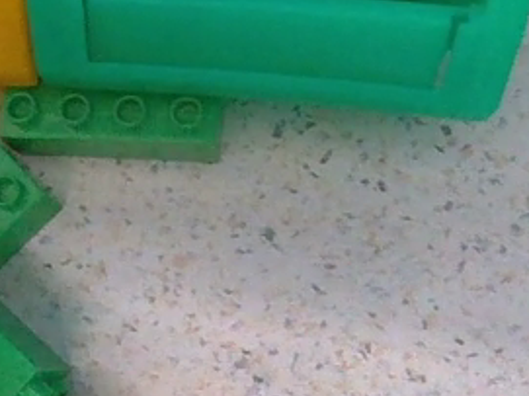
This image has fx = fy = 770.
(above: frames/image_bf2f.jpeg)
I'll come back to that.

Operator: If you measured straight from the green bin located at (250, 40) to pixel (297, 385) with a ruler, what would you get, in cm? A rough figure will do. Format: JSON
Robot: {"value_cm": 10}
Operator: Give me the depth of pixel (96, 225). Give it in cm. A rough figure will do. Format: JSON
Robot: {"value_cm": 23}
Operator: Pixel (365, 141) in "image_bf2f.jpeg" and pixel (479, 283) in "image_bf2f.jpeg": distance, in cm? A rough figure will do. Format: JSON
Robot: {"value_cm": 5}
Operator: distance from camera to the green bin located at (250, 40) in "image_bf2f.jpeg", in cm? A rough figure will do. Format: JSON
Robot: {"value_cm": 20}
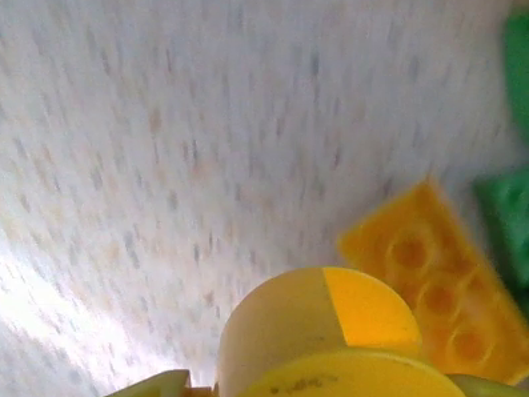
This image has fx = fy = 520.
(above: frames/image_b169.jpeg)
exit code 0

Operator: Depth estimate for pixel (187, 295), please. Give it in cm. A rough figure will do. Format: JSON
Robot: {"value_cm": 17}
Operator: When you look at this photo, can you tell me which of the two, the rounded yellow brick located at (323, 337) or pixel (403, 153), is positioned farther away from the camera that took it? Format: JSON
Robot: {"value": "pixel (403, 153)"}
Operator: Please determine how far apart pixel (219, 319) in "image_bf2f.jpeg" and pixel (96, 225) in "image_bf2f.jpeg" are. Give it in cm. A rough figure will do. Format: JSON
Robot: {"value_cm": 5}
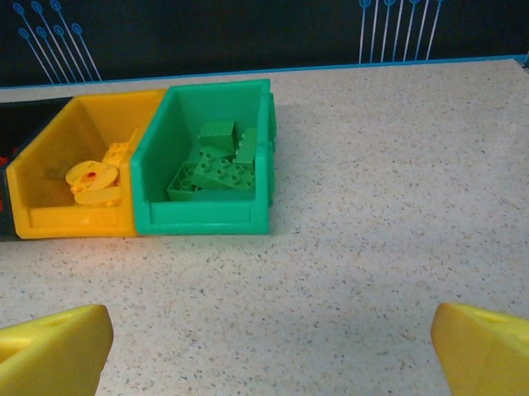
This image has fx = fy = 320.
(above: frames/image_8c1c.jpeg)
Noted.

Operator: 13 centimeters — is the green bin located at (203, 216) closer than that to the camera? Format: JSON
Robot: {"value": false}
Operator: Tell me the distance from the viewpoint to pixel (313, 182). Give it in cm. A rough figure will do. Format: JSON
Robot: {"value_cm": 35}
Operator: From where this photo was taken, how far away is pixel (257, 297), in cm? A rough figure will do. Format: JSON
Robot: {"value_cm": 27}
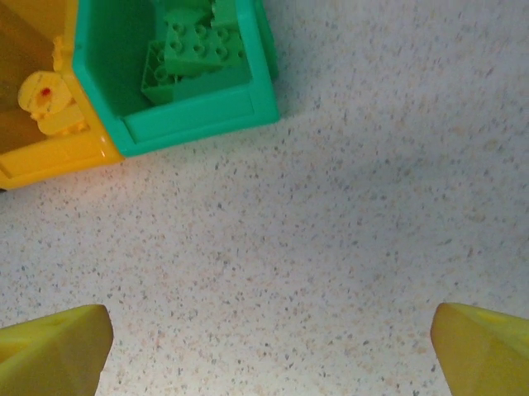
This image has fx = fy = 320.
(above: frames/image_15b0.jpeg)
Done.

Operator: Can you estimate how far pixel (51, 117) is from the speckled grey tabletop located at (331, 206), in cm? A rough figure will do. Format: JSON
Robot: {"value_cm": 24}
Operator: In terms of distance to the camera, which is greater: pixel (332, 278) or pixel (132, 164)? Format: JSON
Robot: {"value": "pixel (132, 164)"}
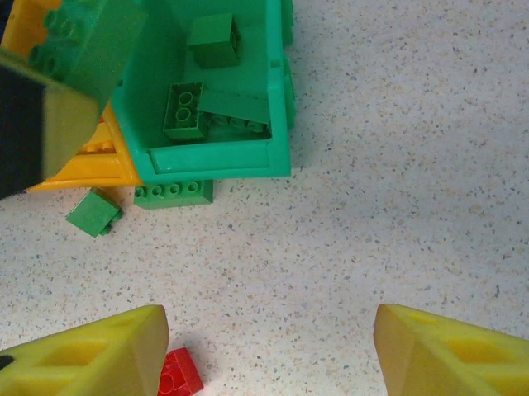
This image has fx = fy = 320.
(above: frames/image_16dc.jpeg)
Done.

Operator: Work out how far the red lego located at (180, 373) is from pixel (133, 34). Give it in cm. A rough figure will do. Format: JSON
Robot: {"value_cm": 21}
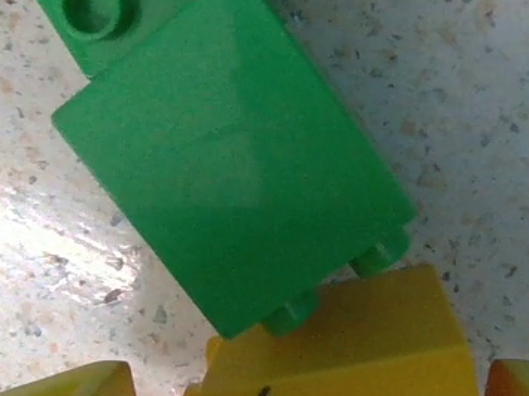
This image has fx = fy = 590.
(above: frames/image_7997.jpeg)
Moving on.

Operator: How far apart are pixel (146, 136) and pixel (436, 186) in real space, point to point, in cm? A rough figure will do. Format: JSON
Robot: {"value_cm": 5}
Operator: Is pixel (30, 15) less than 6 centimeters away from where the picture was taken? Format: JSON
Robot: {"value": false}
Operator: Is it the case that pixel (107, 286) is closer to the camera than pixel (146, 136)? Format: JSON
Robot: {"value": false}
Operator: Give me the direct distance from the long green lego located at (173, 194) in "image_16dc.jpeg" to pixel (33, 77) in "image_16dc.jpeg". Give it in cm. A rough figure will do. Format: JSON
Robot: {"value_cm": 16}
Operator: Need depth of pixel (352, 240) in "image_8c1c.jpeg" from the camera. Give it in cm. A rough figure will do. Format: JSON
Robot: {"value_cm": 30}
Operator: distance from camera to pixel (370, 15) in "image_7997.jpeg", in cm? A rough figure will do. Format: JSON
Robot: {"value_cm": 10}
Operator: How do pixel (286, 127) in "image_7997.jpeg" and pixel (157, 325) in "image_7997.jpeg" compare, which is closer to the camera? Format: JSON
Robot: {"value": "pixel (286, 127) in \"image_7997.jpeg\""}
